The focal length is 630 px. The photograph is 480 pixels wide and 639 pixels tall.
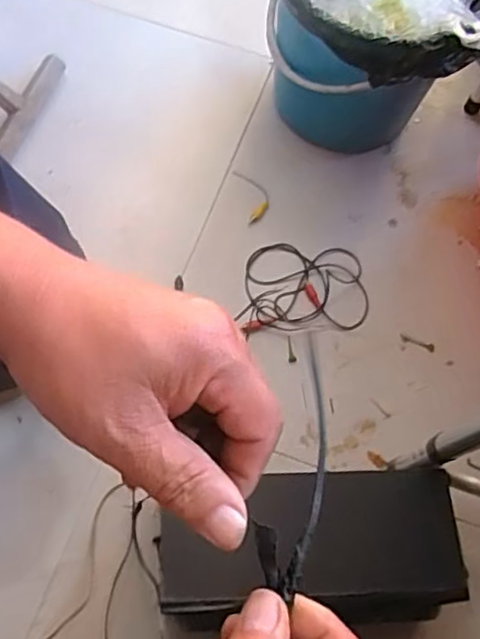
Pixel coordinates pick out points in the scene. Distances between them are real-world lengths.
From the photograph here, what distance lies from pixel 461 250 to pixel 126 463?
0.733 m

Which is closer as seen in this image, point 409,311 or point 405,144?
point 409,311

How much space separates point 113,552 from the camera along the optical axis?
2.255 feet

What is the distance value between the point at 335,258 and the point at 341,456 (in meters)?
0.259

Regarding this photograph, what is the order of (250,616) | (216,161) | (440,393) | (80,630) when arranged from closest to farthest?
(250,616) < (80,630) < (440,393) < (216,161)

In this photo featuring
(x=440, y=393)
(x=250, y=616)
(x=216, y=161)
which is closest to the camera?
(x=250, y=616)

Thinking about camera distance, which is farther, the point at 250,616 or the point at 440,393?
the point at 440,393

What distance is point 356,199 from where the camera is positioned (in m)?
0.879

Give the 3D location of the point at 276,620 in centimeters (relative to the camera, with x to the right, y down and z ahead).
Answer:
(1.4, 11.3, 25.0)

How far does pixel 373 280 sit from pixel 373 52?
29.2cm

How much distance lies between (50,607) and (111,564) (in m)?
0.072

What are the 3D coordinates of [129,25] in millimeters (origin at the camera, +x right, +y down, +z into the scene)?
(-180, -480, 978)

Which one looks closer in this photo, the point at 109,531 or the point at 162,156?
the point at 109,531

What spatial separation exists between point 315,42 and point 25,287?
618 millimetres

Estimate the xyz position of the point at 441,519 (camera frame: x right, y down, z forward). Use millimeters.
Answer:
(189, 186, 615)

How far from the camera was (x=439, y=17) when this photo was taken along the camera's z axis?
2.280 ft

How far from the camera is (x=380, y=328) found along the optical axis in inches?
32.14

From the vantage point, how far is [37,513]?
0.712 m

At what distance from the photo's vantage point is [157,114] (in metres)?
0.920

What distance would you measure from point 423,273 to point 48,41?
71.1 cm

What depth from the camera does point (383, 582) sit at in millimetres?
602

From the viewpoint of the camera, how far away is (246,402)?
248mm

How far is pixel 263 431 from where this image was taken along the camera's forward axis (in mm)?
253
